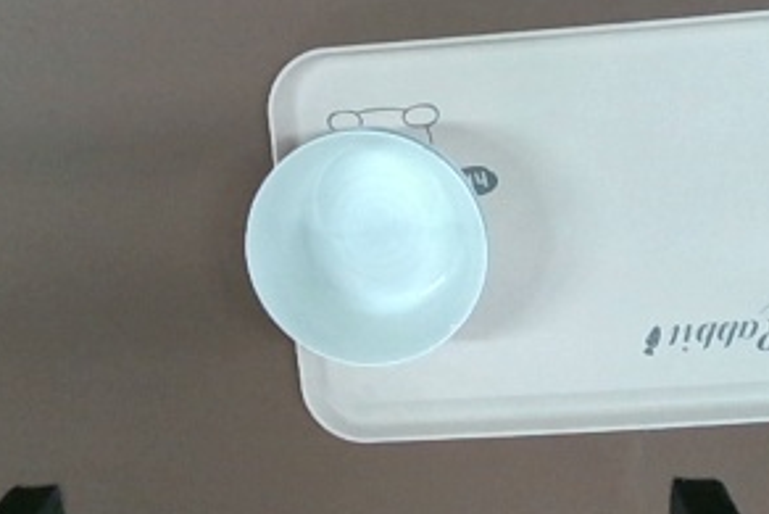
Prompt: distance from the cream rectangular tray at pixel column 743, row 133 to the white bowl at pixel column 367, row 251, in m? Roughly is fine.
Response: 0.21 meters.

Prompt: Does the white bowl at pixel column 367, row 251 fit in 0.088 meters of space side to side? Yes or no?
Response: No.

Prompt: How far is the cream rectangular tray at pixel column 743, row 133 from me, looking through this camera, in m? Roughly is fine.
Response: 0.53 meters.

